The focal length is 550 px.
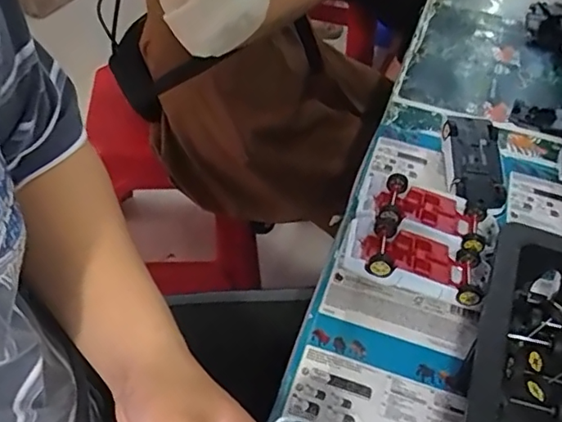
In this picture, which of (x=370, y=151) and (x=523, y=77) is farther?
(x=523, y=77)

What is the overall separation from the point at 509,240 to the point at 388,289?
0.352ft

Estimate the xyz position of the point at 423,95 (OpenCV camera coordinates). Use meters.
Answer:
(0.178, -0.145, 0.690)

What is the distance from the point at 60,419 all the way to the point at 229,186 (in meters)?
0.623

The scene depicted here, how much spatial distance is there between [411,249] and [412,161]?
5.96 inches

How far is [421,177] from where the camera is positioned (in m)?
0.594

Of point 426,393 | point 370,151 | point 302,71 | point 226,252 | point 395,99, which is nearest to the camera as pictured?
point 426,393

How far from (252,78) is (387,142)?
304 millimetres

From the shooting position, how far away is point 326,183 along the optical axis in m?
0.876

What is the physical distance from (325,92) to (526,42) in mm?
339

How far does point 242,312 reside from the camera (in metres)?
0.580

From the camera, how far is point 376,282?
45.7 cm

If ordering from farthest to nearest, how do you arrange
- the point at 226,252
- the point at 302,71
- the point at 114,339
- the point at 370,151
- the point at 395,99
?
the point at 226,252 > the point at 302,71 > the point at 395,99 > the point at 370,151 > the point at 114,339

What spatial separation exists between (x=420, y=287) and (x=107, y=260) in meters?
0.250

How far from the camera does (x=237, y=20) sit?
668mm

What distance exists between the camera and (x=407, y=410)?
1.317ft

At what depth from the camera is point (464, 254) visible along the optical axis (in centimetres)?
47.8

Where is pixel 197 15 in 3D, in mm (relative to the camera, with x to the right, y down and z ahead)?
(-100, -233, 661)

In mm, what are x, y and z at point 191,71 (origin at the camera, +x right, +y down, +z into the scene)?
(-133, -205, 814)

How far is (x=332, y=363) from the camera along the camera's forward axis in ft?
1.384

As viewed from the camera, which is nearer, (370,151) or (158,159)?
(370,151)

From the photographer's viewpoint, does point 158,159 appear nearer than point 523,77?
No

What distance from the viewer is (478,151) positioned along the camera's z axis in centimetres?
55.4
